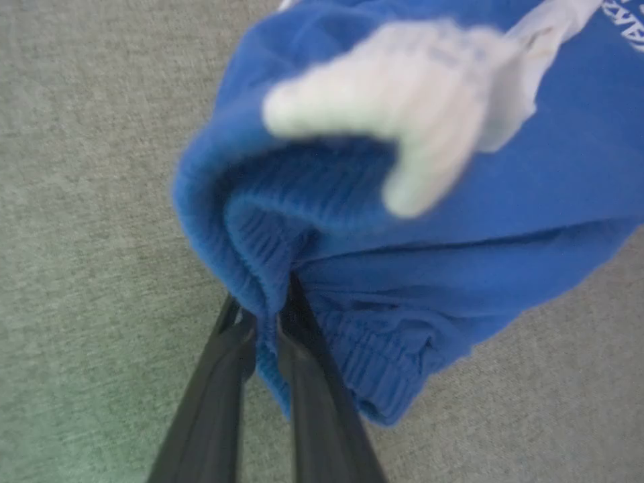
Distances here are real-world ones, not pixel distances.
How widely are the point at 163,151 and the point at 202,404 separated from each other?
3.03 inches

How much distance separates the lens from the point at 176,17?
105mm

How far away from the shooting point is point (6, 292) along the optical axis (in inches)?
3.21

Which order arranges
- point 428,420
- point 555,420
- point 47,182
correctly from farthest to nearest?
1. point 555,420
2. point 428,420
3. point 47,182

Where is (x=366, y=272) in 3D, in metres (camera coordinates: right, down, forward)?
(0.013, 0.009, 0.105)

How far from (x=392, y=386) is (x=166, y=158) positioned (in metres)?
0.100

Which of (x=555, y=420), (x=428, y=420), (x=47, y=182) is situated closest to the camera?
(x=47, y=182)

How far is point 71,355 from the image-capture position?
0.086 m

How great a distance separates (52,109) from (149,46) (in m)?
0.037

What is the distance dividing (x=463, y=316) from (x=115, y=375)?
10.9cm

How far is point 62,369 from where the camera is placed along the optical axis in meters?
0.085

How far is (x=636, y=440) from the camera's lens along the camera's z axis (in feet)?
0.566

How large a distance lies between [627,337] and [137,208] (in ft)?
0.702

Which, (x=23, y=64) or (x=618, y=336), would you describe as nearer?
(x=23, y=64)

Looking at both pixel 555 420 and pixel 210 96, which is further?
pixel 555 420

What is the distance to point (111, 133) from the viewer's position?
0.094 m

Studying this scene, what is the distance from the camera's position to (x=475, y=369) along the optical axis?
0.133 metres

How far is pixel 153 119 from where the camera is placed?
0.099 m

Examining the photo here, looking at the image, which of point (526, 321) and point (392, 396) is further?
point (526, 321)

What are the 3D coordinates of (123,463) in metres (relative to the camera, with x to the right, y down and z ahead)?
(-0.058, 0.066, 0.090)

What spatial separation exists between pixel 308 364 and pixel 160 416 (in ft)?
0.189

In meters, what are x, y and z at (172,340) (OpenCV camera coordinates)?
(-0.045, 0.030, 0.096)

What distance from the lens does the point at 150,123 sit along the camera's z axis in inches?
3.89
